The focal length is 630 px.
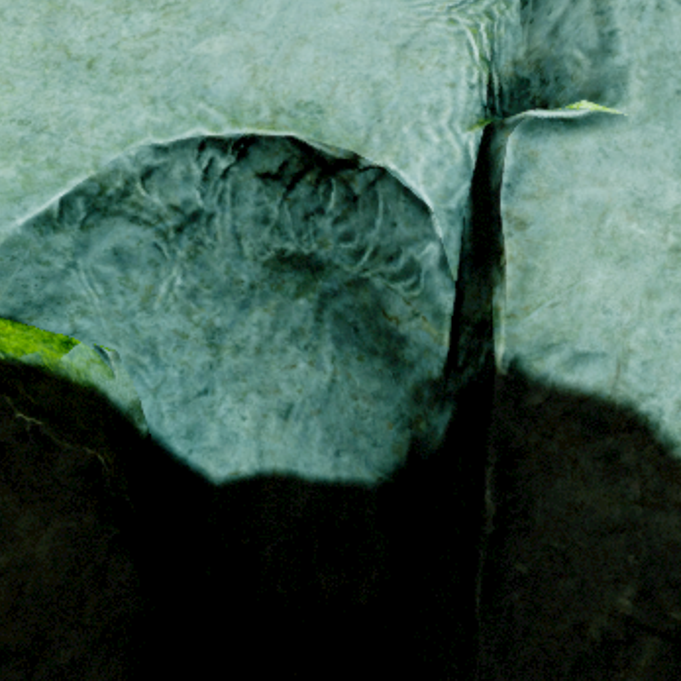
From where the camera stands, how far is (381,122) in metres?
1.59

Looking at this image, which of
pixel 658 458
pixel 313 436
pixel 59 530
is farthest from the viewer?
pixel 313 436

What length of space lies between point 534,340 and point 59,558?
125 centimetres

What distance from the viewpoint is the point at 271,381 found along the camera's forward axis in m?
1.93

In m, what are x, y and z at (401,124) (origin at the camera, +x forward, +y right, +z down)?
(1.58, 0.16, -0.55)

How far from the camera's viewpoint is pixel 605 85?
1.41 metres

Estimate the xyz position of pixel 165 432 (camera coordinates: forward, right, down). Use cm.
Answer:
(193, -52, 28)

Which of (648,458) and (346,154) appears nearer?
(648,458)

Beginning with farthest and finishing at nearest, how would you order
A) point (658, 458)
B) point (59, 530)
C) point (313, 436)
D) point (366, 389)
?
point (313, 436) → point (366, 389) → point (59, 530) → point (658, 458)

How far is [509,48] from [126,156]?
3.36ft

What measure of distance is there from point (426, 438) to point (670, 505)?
608mm

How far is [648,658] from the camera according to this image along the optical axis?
4.21ft

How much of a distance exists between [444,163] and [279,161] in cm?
43

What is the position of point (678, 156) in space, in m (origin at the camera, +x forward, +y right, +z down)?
(1.35, 0.75, -0.41)

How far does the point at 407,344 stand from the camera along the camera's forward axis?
1672 millimetres

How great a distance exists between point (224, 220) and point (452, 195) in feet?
2.06

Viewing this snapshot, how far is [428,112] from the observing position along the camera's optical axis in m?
1.59

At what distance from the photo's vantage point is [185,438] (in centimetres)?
196

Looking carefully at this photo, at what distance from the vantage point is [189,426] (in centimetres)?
195

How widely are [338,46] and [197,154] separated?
1.54 feet

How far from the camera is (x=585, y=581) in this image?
132 cm

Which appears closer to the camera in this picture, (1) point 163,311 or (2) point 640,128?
(2) point 640,128

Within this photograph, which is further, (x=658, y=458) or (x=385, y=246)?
(x=385, y=246)
